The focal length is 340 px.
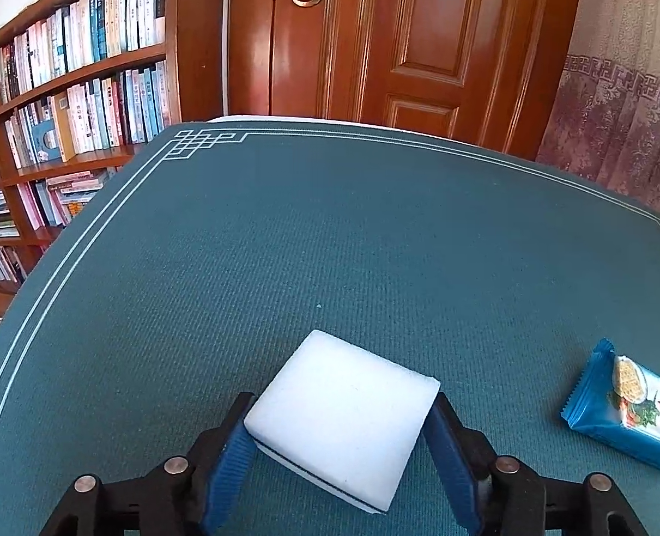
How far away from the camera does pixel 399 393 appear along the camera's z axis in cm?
10.1

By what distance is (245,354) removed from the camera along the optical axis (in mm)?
141

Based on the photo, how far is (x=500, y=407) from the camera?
0.126 meters

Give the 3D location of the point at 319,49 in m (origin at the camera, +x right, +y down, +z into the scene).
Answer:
(-0.031, -0.538, 0.695)

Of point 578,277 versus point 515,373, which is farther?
point 578,277

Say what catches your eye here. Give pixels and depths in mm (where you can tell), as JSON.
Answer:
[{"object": "bookshelf", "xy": [59, 86]}, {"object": "blue snack packet", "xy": [634, 414]}, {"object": "wooden door", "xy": [397, 26], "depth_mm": 640}, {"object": "green table mat", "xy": [343, 233], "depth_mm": 206}, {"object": "white sponge block", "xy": [343, 414], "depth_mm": 95}]

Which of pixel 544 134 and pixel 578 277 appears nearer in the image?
pixel 578 277

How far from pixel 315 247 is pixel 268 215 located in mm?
44

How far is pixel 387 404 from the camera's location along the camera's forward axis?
9.8cm

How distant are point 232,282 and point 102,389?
0.283 feet

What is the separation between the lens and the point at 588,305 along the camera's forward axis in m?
0.176

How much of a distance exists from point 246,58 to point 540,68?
752mm

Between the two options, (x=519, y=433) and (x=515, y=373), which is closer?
(x=519, y=433)

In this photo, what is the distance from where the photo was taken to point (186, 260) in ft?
0.597

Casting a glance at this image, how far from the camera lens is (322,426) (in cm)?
9.3

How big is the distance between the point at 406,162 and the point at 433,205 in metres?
0.072

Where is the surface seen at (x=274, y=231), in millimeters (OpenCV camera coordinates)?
(-34, -23, 205)

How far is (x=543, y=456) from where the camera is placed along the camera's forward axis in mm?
107
